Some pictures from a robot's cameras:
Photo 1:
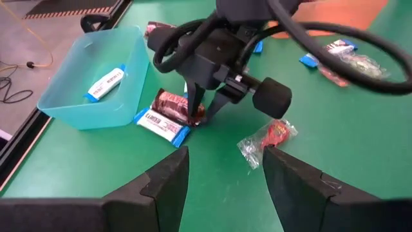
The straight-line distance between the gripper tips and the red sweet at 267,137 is 17.6cm.
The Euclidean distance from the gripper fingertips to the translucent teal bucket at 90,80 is 38.9cm.
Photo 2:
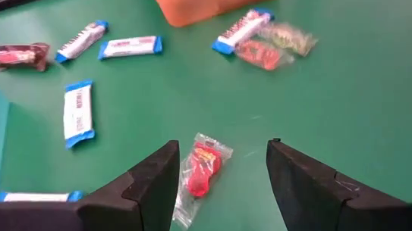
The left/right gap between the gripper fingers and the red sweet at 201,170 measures 1.1cm to the left.
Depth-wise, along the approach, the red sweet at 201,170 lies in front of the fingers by 8.9cm.
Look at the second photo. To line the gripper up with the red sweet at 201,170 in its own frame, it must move 7.1cm down.
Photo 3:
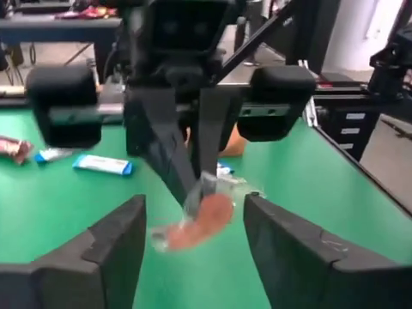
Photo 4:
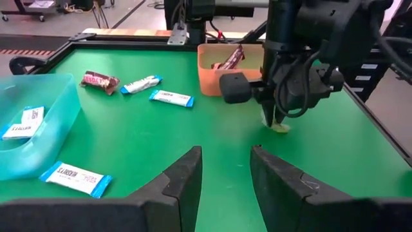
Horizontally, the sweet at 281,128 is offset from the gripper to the right.
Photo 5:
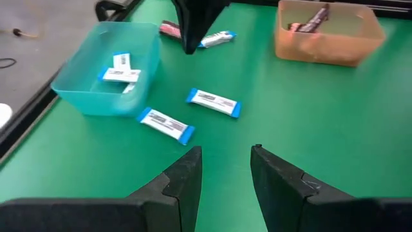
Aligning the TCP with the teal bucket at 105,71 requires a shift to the left.
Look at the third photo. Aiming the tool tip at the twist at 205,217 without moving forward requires 0.7cm to the right and 1.9cm down.
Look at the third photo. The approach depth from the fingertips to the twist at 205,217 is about 2.2cm.
